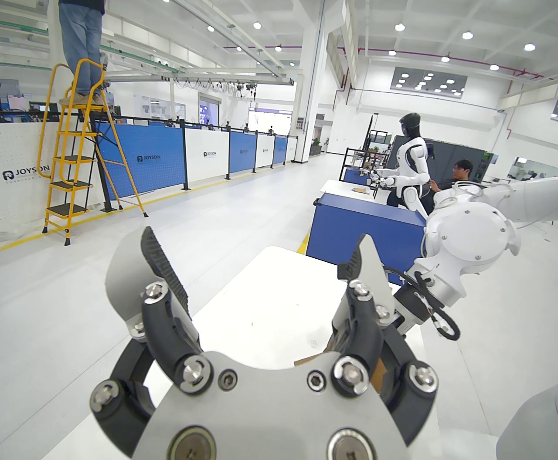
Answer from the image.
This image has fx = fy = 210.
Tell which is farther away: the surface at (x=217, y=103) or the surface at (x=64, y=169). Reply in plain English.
When the surface at (x=217, y=103) and the surface at (x=64, y=169) are compared by camera distance, the farther is the surface at (x=217, y=103).
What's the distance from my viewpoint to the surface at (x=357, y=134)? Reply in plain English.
The surface at (x=357, y=134) is at a depth of 6.96 m.
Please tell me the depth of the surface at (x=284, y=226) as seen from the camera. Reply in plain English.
The distance from the camera to the surface at (x=284, y=226) is 2.87 m.
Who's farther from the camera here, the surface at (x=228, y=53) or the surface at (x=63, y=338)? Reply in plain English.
Seen from the camera, of the surface at (x=228, y=53) and the surface at (x=63, y=338) the further one is the surface at (x=228, y=53).
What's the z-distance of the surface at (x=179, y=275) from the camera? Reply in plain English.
Looking through the camera, the surface at (x=179, y=275) is about 1.71 m away.
